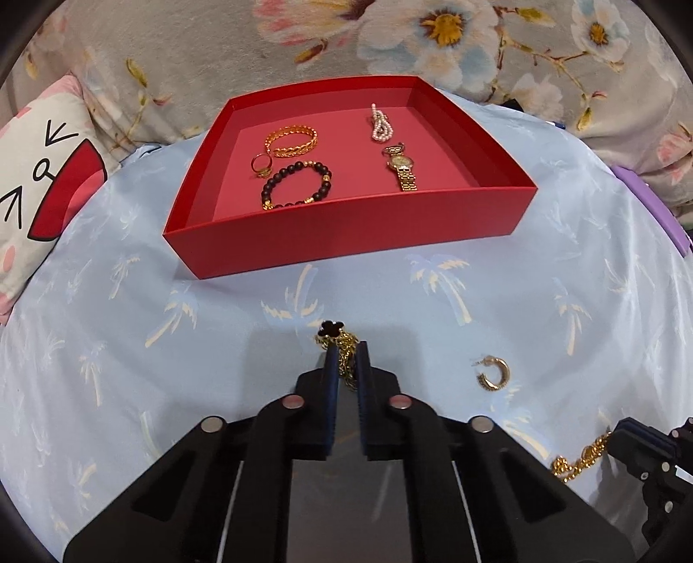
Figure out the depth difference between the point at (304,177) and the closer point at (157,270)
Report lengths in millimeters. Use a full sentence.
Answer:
Depth-wise, the point at (304,177) exceeds the point at (157,270) by 46 mm.
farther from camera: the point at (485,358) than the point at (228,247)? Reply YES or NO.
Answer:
NO
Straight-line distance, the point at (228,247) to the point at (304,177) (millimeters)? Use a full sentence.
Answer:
The 3D distance between the point at (228,247) and the point at (304,177) comes to 108 mm.
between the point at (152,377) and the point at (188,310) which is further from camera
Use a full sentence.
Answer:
Seen from the camera, of the point at (152,377) and the point at (188,310) the further one is the point at (188,310).
